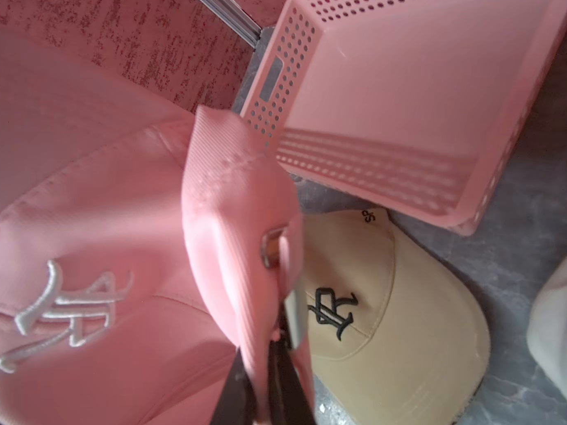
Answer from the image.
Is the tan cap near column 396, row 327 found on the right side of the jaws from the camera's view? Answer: Yes.
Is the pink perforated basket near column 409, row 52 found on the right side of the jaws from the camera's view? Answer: Yes.
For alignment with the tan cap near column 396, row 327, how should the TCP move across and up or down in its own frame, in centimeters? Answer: 12.2 centimeters right; 11.6 centimeters down.
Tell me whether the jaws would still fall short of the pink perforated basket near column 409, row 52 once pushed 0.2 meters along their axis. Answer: Yes.
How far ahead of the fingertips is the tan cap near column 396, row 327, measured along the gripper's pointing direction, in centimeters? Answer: 11.3 centimeters.
